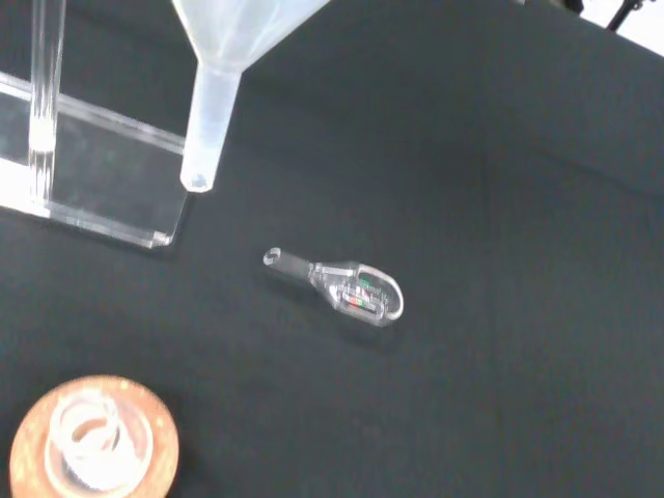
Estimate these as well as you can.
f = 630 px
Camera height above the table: 367 mm
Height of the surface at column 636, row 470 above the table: 0 mm
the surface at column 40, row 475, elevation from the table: 23 mm
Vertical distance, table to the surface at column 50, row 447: 29 mm
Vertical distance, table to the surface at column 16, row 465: 20 mm
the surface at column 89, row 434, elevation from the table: 34 mm
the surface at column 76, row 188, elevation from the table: 0 mm
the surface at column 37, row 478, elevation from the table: 23 mm
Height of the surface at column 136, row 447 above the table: 29 mm
